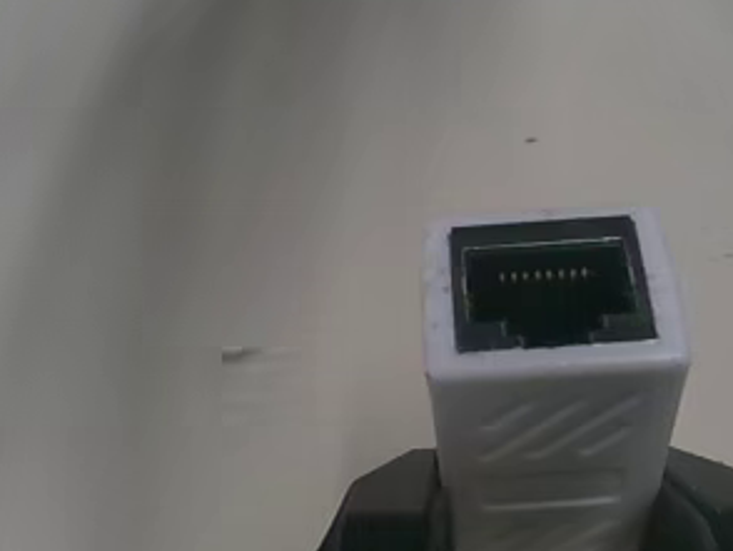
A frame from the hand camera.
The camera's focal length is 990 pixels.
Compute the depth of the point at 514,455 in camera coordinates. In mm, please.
About 82 millimetres
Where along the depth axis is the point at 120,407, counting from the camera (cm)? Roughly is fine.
About 14 centimetres
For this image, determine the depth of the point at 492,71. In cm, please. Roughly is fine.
About 19 centimetres
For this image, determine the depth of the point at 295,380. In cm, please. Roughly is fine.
About 14 centimetres
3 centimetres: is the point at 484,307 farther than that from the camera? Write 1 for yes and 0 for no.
1
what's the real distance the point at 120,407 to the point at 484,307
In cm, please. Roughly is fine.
About 7 centimetres
